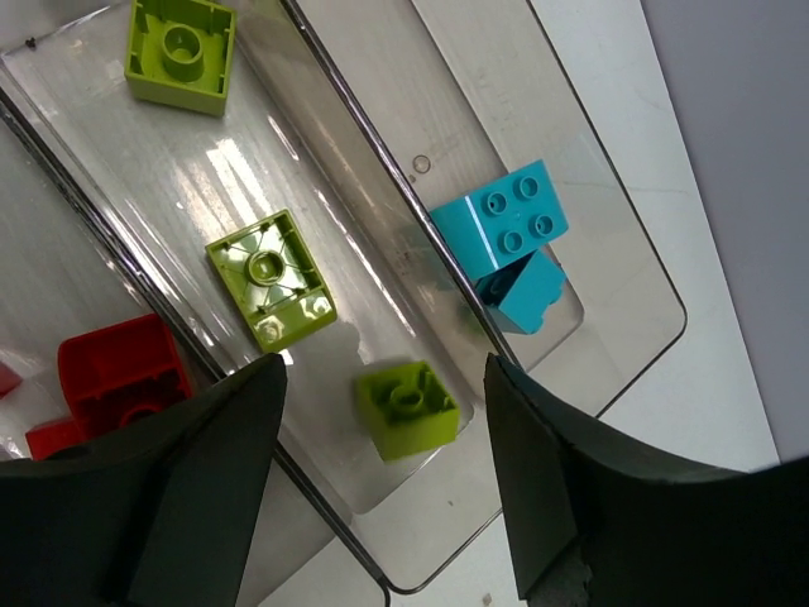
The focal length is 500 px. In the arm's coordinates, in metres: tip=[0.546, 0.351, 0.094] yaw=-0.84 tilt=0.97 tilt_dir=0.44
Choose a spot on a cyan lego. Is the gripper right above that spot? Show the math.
Cyan lego: pixel (503, 220)
Spot straight below the gripper: (329, 352)
Error right in the picture ≈ 0.057 m
Error up in the picture ≈ 0.053 m
Picture right, in the arm's axes = (cos(yaw), sin(yaw)) = (cos(-0.84), sin(-0.84)) = (0.667, -0.745)
Picture up, in the arm's axes = (-sin(yaw), cos(yaw)) = (0.745, 0.667)
Move = error right * picture right + error up * picture up = 0.057 * (0.667, -0.745) + 0.053 * (0.745, 0.667) = (0.078, -0.007) m
New position = tip + move = (0.546, 0.351) + (0.078, -0.007) = (0.624, 0.344) m
Length of the move = sqrt(0.078^2 + (-0.007)^2) = 0.078 m
Lined up (within 0.02 m)? 0.078 >= 0.02, so no
